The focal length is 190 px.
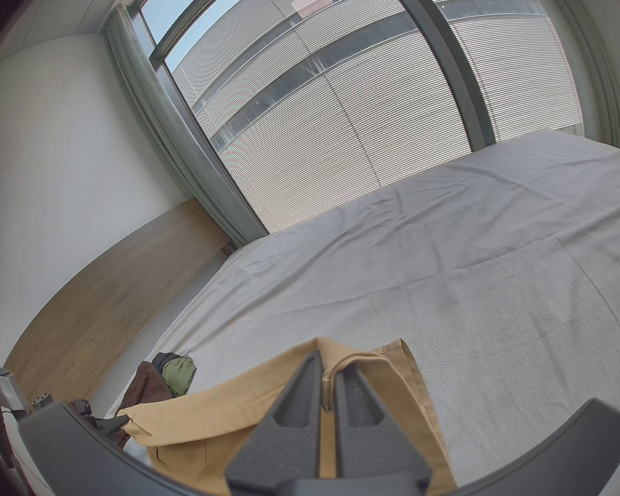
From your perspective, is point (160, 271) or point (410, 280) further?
point (160, 271)

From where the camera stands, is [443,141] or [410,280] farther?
[443,141]

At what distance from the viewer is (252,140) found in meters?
1.03

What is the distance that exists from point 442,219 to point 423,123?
685mm

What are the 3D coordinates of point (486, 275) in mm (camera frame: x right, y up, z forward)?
(256, -40, 214)

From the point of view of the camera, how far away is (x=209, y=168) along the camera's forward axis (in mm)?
1050

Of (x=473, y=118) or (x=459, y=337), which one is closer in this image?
(x=459, y=337)

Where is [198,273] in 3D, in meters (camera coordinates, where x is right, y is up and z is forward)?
(-0.674, -0.149, 1.076)

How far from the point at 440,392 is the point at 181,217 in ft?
4.47

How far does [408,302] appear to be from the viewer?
0.27 metres

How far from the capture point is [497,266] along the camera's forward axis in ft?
0.69

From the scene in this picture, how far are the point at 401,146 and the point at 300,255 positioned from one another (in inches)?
28.81

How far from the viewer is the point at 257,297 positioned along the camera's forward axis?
55.2cm

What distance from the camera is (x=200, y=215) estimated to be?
1.20 meters

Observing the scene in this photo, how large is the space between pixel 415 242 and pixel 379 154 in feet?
2.27

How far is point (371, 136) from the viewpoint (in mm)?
847

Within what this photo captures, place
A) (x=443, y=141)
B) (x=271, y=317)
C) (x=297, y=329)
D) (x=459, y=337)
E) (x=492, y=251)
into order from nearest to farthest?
(x=459, y=337), (x=492, y=251), (x=297, y=329), (x=271, y=317), (x=443, y=141)

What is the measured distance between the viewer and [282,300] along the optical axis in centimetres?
47.4

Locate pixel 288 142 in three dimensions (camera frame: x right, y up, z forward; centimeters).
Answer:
(-12.6, 57.1, 98.0)

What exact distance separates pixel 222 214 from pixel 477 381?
134.8 cm

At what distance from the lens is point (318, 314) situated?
0.36 metres

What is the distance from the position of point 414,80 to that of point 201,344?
1347 millimetres

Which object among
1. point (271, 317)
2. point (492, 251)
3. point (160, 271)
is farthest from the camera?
point (160, 271)
